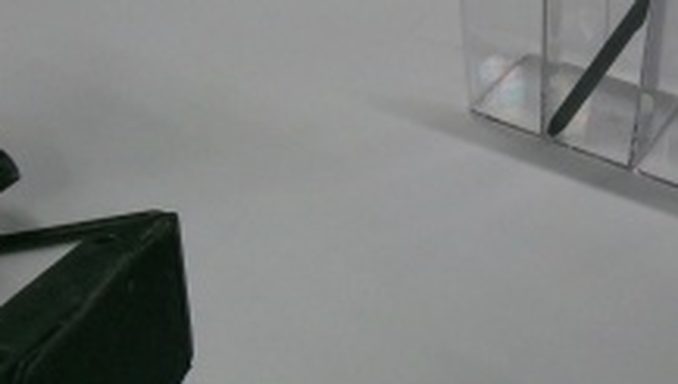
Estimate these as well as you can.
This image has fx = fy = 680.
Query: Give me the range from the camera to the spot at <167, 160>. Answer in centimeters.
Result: The depth is 33.6cm.
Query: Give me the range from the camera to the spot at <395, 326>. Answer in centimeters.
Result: The depth is 23.9cm.
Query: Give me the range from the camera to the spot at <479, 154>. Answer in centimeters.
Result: The depth is 29.7cm.
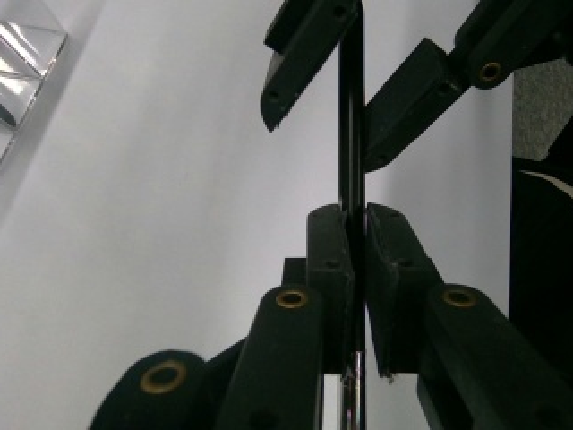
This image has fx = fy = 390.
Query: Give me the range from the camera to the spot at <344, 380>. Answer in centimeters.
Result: The depth is 8.7cm.
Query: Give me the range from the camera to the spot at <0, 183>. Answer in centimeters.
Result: The depth is 25.2cm.
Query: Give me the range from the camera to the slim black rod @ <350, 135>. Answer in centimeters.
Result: The depth is 9.3cm.
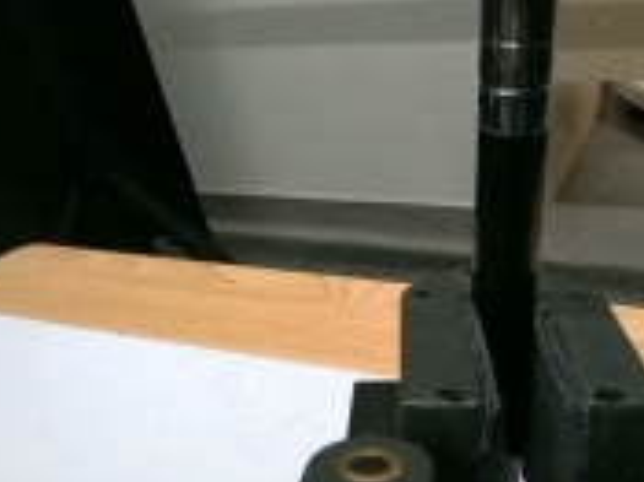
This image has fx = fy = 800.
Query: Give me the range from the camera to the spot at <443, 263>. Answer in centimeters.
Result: The depth is 152.1cm.
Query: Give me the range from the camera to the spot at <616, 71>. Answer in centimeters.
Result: The depth is 132.9cm.
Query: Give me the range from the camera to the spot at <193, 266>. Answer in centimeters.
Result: The depth is 54.1cm.
